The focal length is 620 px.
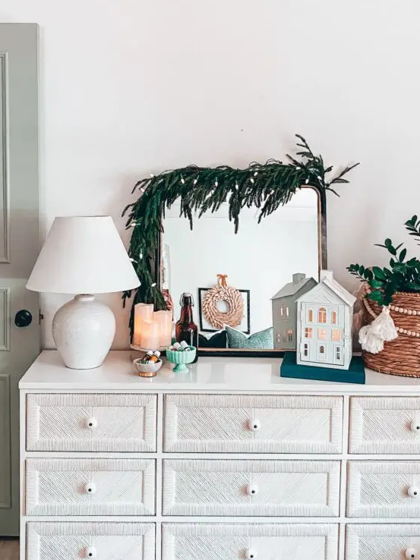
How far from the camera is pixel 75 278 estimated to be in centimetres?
205

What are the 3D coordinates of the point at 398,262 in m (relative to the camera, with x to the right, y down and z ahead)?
(0.64, -0.06, 2.12)

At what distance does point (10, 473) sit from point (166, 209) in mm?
1194

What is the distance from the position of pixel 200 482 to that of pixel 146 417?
283 millimetres

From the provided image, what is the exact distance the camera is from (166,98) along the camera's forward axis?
2.36 meters

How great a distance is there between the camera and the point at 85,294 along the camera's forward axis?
2.16 meters

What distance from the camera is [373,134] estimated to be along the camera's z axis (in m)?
2.38

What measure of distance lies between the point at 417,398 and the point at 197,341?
0.81 metres

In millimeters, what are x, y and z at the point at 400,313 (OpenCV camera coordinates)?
(653, 115, 2141)

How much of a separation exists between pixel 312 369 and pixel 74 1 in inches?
63.7

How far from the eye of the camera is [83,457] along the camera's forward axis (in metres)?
2.09

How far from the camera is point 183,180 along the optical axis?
234cm

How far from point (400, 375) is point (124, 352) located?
3.40 ft

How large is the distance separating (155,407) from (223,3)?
1510 mm

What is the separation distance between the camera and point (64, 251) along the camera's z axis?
2085 millimetres

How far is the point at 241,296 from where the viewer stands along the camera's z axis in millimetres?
2388

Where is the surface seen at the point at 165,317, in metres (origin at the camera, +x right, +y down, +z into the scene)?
(-0.16, 0.13, 2.26)

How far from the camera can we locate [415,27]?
2.33 metres
